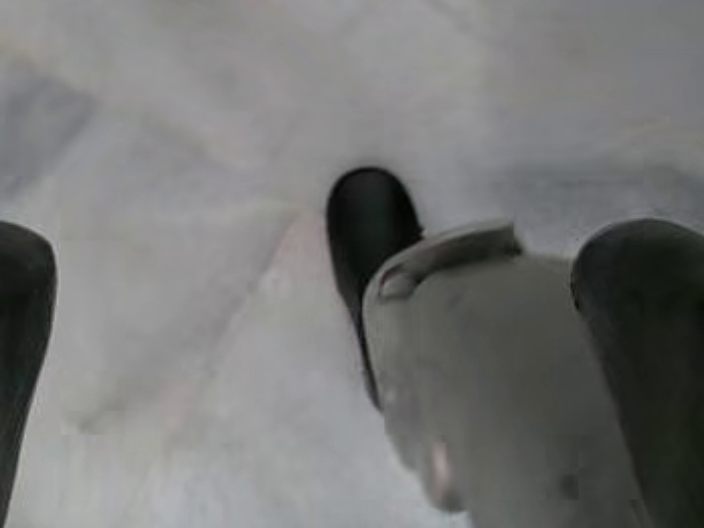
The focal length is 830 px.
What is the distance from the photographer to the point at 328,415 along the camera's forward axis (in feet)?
2.124

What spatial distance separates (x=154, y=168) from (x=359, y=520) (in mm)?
315

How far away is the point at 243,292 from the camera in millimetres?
635

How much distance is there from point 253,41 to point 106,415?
0.313 m

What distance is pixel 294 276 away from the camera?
2.080 feet

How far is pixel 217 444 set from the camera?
648mm

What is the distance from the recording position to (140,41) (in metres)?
0.606

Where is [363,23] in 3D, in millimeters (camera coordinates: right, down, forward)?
(8, -179, 608)

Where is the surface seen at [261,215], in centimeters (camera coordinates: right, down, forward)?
(-6.9, -3.7, 62.7)

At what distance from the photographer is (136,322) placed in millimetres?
636

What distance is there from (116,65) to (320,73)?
15.6 cm

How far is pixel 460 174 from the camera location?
62.7cm

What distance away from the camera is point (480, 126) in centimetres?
62.2

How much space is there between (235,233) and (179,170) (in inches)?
2.56

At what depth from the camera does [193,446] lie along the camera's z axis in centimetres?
64.7

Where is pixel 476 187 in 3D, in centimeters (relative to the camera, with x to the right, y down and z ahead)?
(9.2, -5.8, 62.9)

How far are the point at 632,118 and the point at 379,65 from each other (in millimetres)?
190

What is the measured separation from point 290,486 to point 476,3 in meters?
0.393
